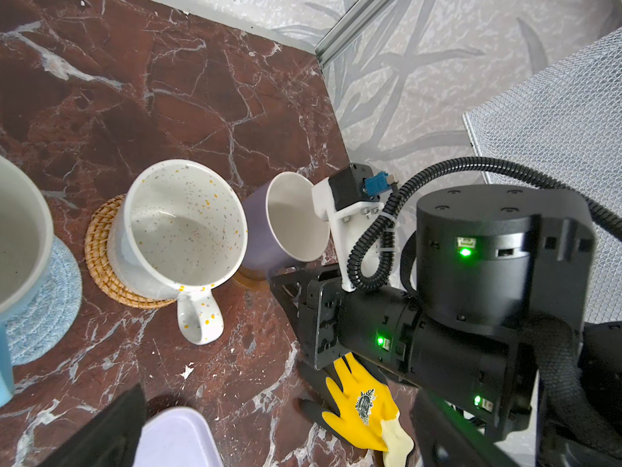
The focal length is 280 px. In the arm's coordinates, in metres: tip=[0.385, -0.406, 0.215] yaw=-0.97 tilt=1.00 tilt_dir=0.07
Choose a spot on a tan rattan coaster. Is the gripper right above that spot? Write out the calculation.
Tan rattan coaster: at (102, 257)
Spot straight below the gripper: (131, 376)
Error right in the image ≈ -0.039 m
Error up in the image ≈ 0.091 m
Image right, in the arm's axes = (cos(yaw), sin(yaw)) = (cos(-0.97), sin(-0.97)) = (0.565, -0.825)
Image up, in the arm's axes = (-sin(yaw), cos(yaw)) = (0.825, 0.565)
Move = error right · image right + error up · image up = -0.039 · (0.565, -0.825) + 0.091 · (0.825, 0.565) = (0.053, 0.084) m
New position = tip + move = (0.385, -0.406) + (0.053, 0.084) = (0.438, -0.322) m
Distance to move = √(0.053² + 0.084²) = 0.099 m
Lined up (within 0.02 m)? 0.099 ≥ 0.02, so no
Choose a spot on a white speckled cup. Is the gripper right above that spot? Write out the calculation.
White speckled cup: at (183, 231)
Spot straight below the gripper: (131, 376)
Error right in the image ≈ 0.024 m
Error up in the image ≈ 0.125 m
Image right, in the arm's axes = (cos(yaw), sin(yaw)) = (cos(-0.97), sin(-0.97)) = (0.565, -0.825)
Image up, in the arm's axes = (-sin(yaw), cos(yaw)) = (0.825, 0.565)
Move = error right · image right + error up · image up = 0.024 · (0.565, -0.825) + 0.125 · (0.825, 0.565) = (0.117, 0.051) m
New position = tip + move = (0.385, -0.406) + (0.117, 0.051) = (0.502, -0.355) m
Distance to move = √(0.117² + 0.051²) = 0.128 m
Lined up (within 0.02 m)? 0.128 ≥ 0.02, so no
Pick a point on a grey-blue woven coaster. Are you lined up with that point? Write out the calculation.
Grey-blue woven coaster: at (54, 300)
Spot straight below the gripper: (131, 376)
Error right in the image ≈ -0.064 m
Error up in the image ≈ 0.054 m
Image right, in the arm's axes = (cos(yaw), sin(yaw)) = (cos(-0.97), sin(-0.97)) = (0.565, -0.825)
Image up, in the arm's axes = (-sin(yaw), cos(yaw)) = (0.825, 0.565)
Move = error right · image right + error up · image up = -0.064 · (0.565, -0.825) + 0.054 · (0.825, 0.565) = (0.008, 0.083) m
New position = tip + move = (0.385, -0.406) + (0.008, 0.083) = (0.393, -0.323) m
Distance to move = √(0.008² + 0.083²) = 0.083 m
Lined up (within 0.02 m)? 0.083 ≥ 0.02, so no
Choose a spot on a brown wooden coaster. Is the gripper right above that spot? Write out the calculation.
Brown wooden coaster: at (247, 281)
Spot straight below the gripper: (131, 376)
Error right in the image ≈ 0.105 m
Error up in the image ≈ 0.090 m
Image right, in the arm's axes = (cos(yaw), sin(yaw)) = (cos(-0.97), sin(-0.97)) = (0.565, -0.825)
Image up, in the arm's axes = (-sin(yaw), cos(yaw)) = (0.825, 0.565)
Move = error right · image right + error up · image up = 0.105 · (0.565, -0.825) + 0.090 · (0.825, 0.565) = (0.134, -0.036) m
New position = tip + move = (0.385, -0.406) + (0.134, -0.036) = (0.519, -0.442) m
Distance to move = √(0.134² + (-0.036)²) = 0.139 m
Lined up (within 0.02 m)? 0.139 ≥ 0.02, so no
